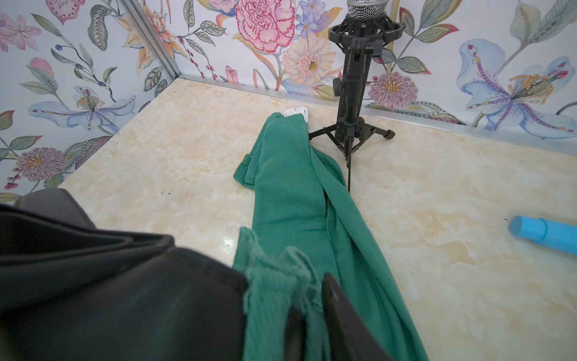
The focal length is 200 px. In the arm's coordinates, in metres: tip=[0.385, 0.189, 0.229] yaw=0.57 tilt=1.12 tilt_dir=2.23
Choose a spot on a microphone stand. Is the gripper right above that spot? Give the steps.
Microphone stand: pixel (363, 40)
Spot straight below the gripper: (283, 288)
Offset right in the picture ≈ 0.088 m
Offset up in the picture ≈ 0.226 m
Picture right, in the arm's axes = (cos(yaw), sin(yaw)) = (cos(0.57), sin(0.57)) = (0.842, 0.540)
Picture up, in the arm's axes = (-sin(yaw), cos(yaw)) = (-0.540, 0.842)
Move = offset right × picture right + offset up × picture up = 0.088 × (0.842, 0.540) + 0.226 × (-0.540, 0.842) = (-0.048, 0.238) m
Goal = tip + move = (0.385, 0.189) + (-0.048, 0.238) = (0.337, 0.427) m
Length of the move = √((-0.048)² + 0.238²) = 0.243 m
Lined up (within 0.02 m)? 0.243 ≥ 0.02, so no
